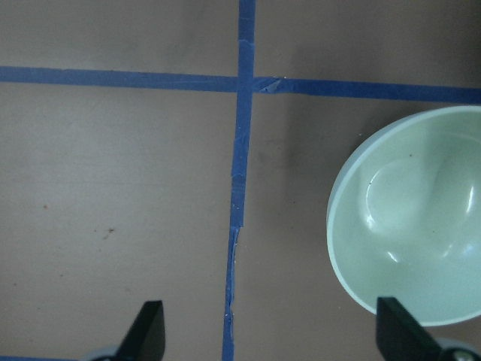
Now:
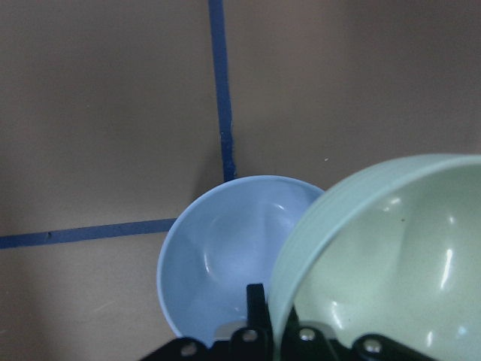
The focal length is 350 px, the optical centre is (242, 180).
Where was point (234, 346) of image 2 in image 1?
on the gripper
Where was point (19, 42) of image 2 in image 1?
out of view
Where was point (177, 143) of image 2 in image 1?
out of view
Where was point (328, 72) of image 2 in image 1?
out of view
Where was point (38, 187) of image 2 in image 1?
out of view
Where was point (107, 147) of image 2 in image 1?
out of view
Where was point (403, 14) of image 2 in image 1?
out of view
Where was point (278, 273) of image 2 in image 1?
moved
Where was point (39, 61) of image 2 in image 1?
out of view
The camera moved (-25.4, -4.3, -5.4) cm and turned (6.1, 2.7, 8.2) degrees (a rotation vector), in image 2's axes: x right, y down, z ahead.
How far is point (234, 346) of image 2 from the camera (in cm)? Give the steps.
Same point in image 1: it moves with the camera, so can't triangulate
Depth ≈ 10.8 cm
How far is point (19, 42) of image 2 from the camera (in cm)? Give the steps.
Same point in image 1: out of view, so can't triangulate
Depth ≈ 23.7 cm
